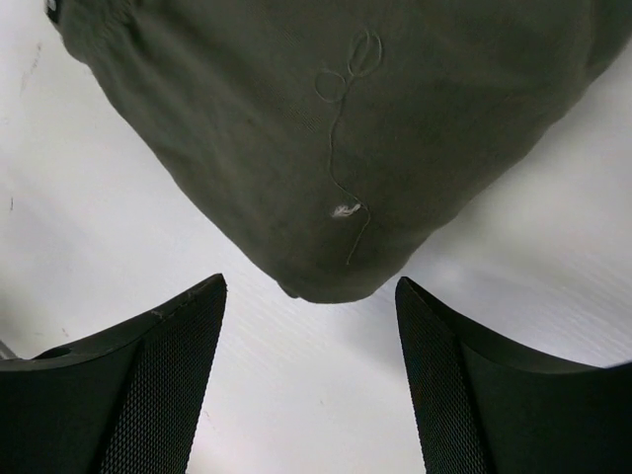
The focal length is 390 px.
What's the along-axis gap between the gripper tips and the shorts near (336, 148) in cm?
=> About 3.1 cm
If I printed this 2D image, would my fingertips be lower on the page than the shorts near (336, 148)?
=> Yes
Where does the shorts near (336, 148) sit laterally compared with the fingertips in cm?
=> Right: 1.0 cm
